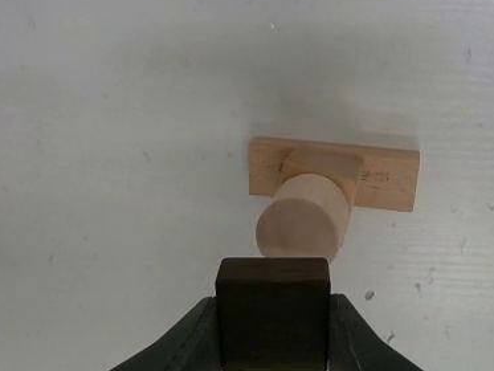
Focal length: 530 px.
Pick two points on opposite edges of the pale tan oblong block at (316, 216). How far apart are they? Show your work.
Real size ~ 3.2 cm
Edges: (262, 213), (348, 218)
Size in the image = sqrt((348 - 262)**2 + (218 - 213)**2) = 86 px
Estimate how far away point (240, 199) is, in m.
0.259
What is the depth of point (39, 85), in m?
0.255
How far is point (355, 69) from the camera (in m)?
0.223
